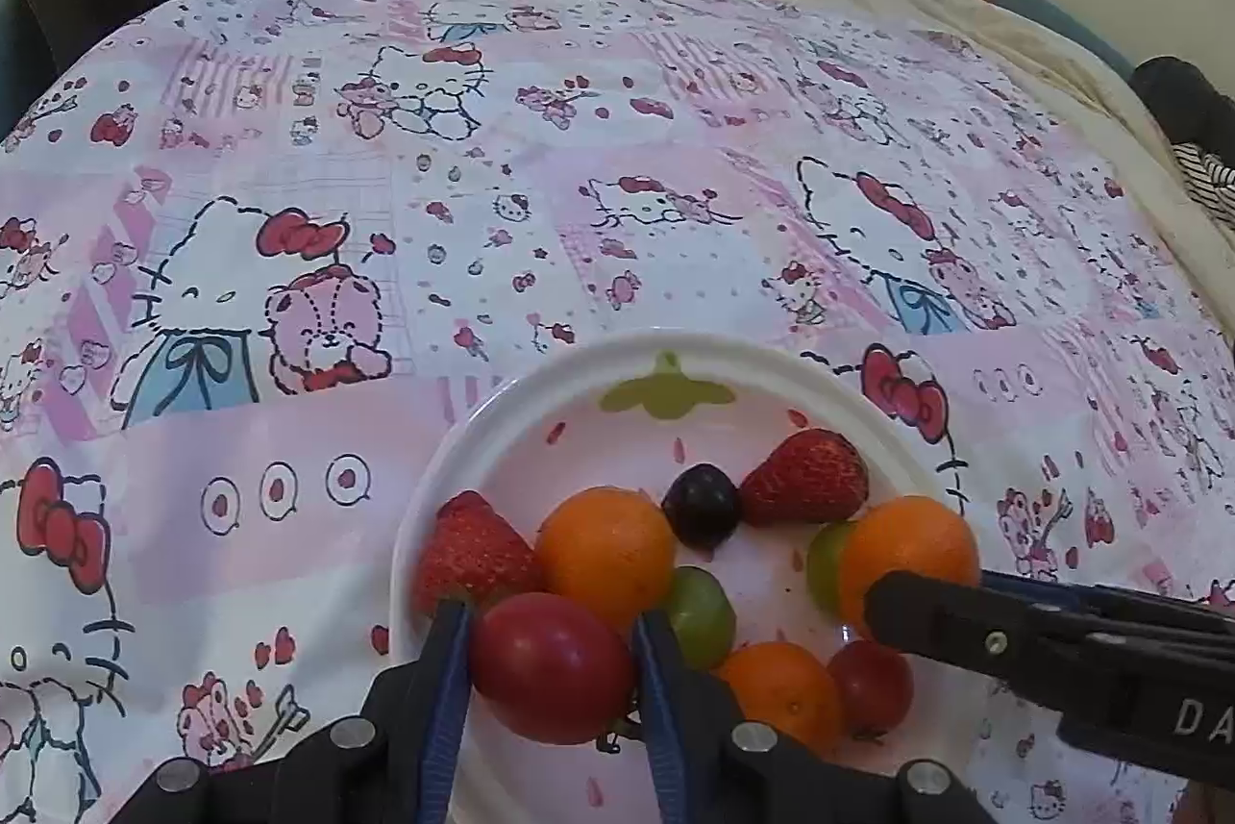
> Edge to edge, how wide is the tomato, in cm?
approximately 3.2 cm
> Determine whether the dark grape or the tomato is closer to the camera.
the tomato
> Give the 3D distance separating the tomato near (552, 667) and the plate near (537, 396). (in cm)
approximately 10.9 cm
